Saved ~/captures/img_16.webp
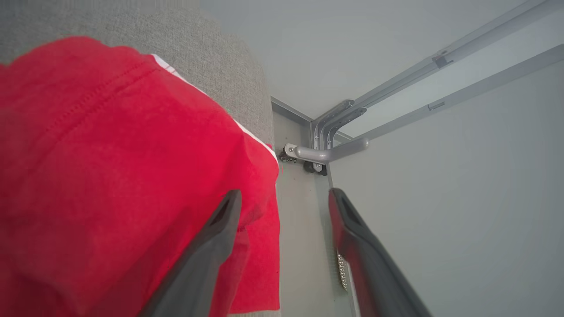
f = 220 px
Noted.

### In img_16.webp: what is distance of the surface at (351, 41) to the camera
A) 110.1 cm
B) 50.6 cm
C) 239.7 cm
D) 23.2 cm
B)

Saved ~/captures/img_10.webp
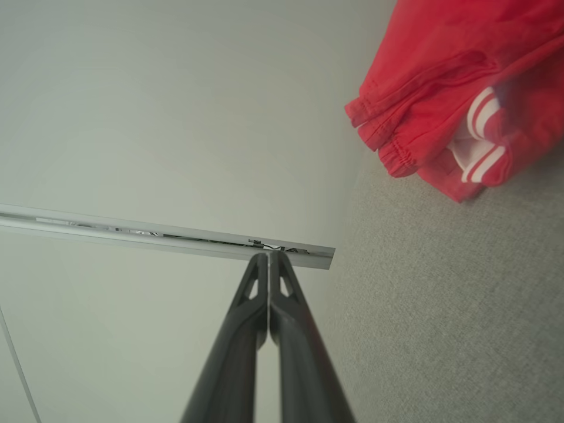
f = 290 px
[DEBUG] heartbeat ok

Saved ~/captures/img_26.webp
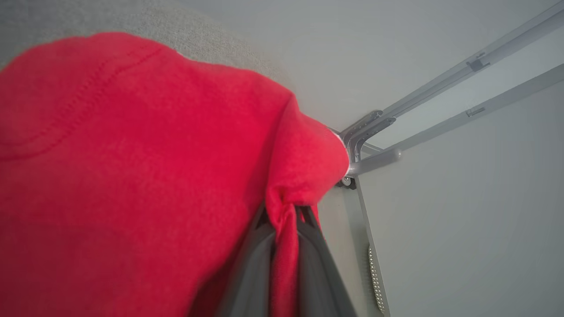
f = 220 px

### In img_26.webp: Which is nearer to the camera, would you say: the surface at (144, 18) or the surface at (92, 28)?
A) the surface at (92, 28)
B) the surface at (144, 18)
A)

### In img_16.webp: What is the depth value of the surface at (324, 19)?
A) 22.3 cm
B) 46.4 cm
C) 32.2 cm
B)

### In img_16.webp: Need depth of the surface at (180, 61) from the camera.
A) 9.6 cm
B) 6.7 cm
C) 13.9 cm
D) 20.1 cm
D)

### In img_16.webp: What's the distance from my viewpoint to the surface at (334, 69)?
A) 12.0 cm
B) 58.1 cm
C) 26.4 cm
B)

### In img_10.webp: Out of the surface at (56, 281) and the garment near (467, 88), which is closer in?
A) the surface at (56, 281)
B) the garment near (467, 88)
B)

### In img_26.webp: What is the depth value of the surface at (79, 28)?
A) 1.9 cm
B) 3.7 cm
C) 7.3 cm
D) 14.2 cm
D)

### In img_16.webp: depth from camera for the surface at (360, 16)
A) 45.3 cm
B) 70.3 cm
A)

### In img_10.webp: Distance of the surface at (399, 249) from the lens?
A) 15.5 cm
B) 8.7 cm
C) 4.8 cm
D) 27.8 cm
D)

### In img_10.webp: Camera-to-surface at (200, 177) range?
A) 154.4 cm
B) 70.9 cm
B)

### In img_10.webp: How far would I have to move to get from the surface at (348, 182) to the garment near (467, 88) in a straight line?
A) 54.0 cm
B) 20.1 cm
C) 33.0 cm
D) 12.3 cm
A)

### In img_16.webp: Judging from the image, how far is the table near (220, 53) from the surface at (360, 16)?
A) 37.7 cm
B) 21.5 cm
A)

